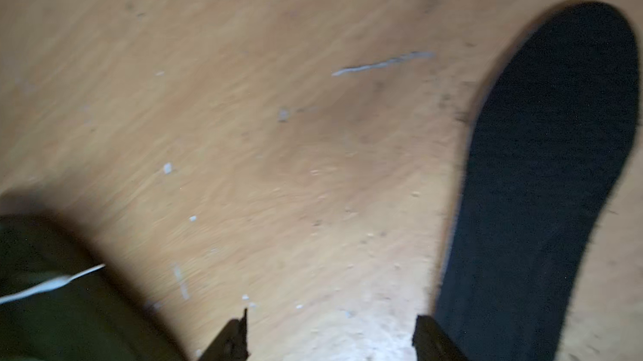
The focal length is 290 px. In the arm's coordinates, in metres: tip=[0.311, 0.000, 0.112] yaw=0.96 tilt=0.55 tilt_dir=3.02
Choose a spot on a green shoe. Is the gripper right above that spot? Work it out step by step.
Green shoe: pixel (55, 356)
Spot straight below the gripper: (364, 251)
Error right in the image ~ -0.198 m
Error up in the image ~ -0.067 m
Image right, in the arm's axes = (cos(yaw), sin(yaw)) = (cos(0.96), sin(0.96)) = (0.574, 0.819)
Image up, in the arm's axes = (-sin(yaw), cos(yaw)) = (-0.819, 0.574)
Move = error right * image right + error up * image up = -0.198 * (0.574, 0.819) + (-0.067) * (-0.819, 0.574) = (-0.059, -0.201) m
Target = tip + move = (0.311, 0.000) + (-0.059, -0.201) = (0.252, -0.201) m
Distance to move = sqrt((-0.059)**2 + (-0.201)**2) = 0.209 m
Lined up (within 0.02 m)? 0.209 >= 0.02, so no
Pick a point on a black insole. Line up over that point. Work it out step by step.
Black insole: pixel (554, 132)
Spot straight below the gripper: (364, 251)
Error right in the image ~ 0.107 m
Error up in the image ~ 0.072 m
Image right, in the arm's axes = (cos(yaw), sin(yaw)) = (cos(0.96), sin(0.96)) = (0.574, 0.819)
Image up, in the arm's axes = (-sin(yaw), cos(yaw)) = (-0.819, 0.574)
Move = error right * image right + error up * image up = 0.107 * (0.574, 0.819) + 0.072 * (-0.819, 0.574) = (0.002, 0.129) m
Target = tip + move = (0.311, 0.000) + (0.002, 0.129) = (0.313, 0.129) m
Distance to move = sqrt(0.002**2 + 0.129**2) = 0.129 m
Lined up before the move (within 0.02 m)? 0.129 >= 0.02, so no
